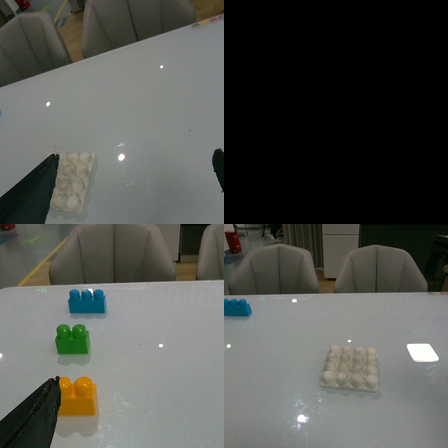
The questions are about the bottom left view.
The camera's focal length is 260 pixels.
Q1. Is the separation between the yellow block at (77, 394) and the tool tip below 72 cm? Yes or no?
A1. Yes.

